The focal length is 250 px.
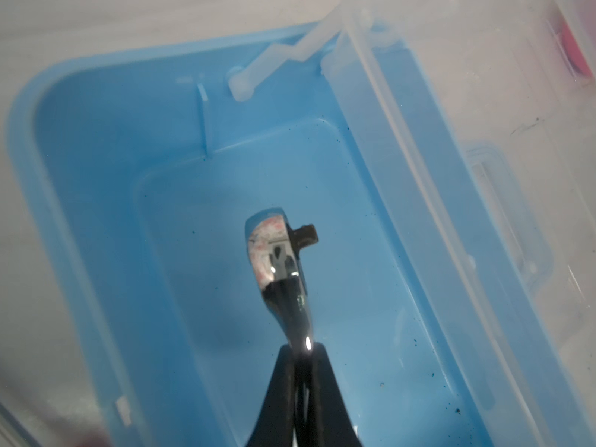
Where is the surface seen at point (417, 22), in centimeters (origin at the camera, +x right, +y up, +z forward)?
(11.2, 17.7, 22.8)

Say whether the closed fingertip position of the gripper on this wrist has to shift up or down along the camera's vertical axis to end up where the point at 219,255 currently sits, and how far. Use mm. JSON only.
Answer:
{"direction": "up", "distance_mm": 32}

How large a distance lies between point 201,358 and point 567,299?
1.028 ft

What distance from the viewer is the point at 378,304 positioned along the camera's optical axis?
0.168m

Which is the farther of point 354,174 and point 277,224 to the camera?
point 354,174

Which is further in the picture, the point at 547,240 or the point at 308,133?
the point at 547,240

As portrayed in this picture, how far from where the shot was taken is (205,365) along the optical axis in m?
0.131

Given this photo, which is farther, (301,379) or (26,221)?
(26,221)

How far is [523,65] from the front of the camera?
0.269m

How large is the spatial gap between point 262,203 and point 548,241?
0.274m

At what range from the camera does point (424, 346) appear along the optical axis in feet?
0.570

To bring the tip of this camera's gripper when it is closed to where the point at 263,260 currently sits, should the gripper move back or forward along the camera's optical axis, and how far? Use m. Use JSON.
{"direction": "back", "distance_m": 0.017}

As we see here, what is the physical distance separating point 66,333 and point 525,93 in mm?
420

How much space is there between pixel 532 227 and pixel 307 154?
22.7cm

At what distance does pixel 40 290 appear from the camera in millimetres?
121

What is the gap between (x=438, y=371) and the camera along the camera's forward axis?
17.4 centimetres

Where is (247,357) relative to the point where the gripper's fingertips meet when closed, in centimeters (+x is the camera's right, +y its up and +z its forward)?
(-2.8, -1.9, 4.2)

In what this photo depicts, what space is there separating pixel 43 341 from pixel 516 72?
0.433 m

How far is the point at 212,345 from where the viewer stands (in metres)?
0.133

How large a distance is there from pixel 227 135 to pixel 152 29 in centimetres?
8.1

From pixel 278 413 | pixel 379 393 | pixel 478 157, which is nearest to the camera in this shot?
pixel 278 413

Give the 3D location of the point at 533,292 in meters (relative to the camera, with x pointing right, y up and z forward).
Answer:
(0.206, -0.056, 0.215)

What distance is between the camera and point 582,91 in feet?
0.974

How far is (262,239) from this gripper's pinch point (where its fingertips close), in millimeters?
48

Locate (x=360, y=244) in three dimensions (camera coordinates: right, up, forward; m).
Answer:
(0.042, -0.013, 0.169)

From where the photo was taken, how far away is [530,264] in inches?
8.69

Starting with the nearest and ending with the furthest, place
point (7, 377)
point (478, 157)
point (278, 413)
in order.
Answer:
1. point (278, 413)
2. point (7, 377)
3. point (478, 157)
